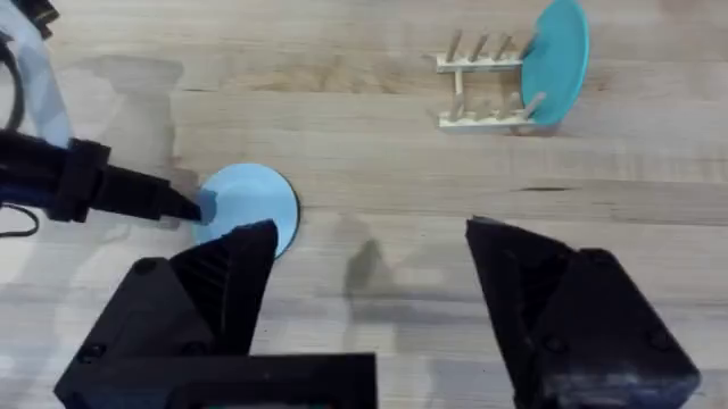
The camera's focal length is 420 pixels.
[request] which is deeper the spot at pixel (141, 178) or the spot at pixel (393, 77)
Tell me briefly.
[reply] The spot at pixel (393, 77).
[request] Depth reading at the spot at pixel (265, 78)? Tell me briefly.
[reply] Close to 18.7 inches.
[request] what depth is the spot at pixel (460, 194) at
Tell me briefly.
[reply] It's roughly 17.5 inches from the lens.
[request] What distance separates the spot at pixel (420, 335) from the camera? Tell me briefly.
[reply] 16.6 inches or so.
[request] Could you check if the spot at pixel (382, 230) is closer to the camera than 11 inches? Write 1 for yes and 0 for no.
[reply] 0
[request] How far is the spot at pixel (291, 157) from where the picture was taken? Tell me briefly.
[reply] Roughly 18.1 inches.
